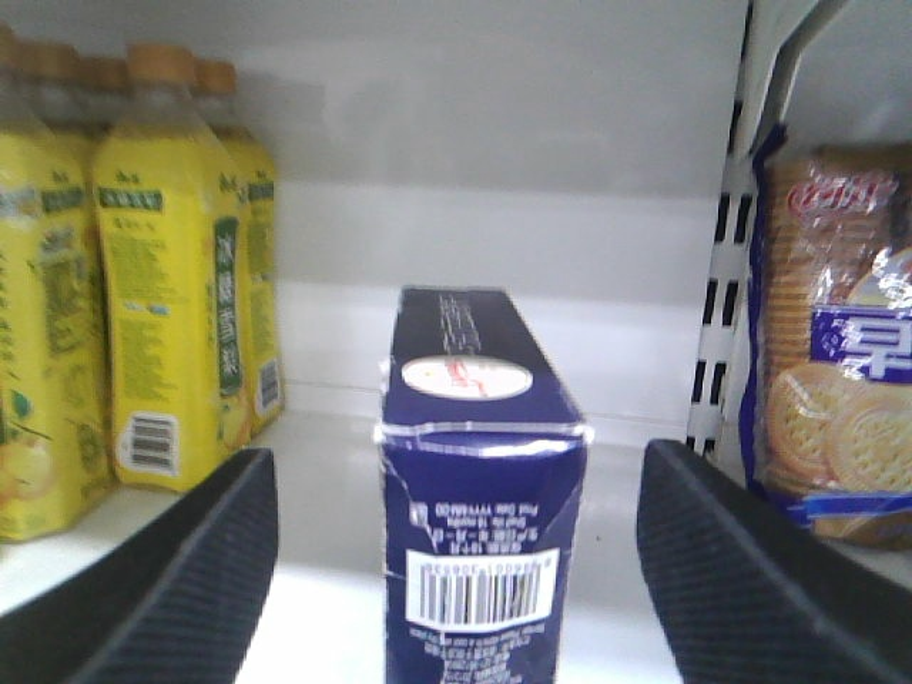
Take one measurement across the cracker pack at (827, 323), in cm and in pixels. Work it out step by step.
Real span ≈ 18.1 cm
Opposite edges: (827, 148), (827, 536)
Span in the image = 536 - 148 = 388 px
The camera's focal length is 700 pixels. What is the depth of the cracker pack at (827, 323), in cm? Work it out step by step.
Depth = focal length * real span / span in the image = 700 * 18.1 / 388 = 32.7 cm
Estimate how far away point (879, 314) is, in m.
0.317
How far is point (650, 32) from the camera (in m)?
0.384
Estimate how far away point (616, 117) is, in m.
0.398
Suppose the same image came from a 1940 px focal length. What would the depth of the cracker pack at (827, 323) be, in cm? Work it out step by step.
Depth = focal length * real span / span in the image = 1940 * 18.1 / 388 = 90.5 cm
